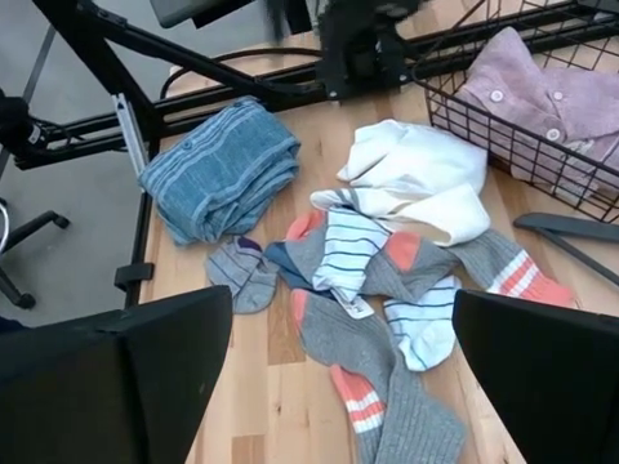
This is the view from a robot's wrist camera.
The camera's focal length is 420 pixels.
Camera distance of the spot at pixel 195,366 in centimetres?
Its depth is about 8 cm.
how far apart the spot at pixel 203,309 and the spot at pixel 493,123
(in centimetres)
It comes to 47 cm.
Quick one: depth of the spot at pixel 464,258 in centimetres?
The camera is 46 cm from the spot at pixel 464,258.
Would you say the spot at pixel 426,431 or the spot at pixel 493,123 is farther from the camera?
The spot at pixel 493,123 is farther.
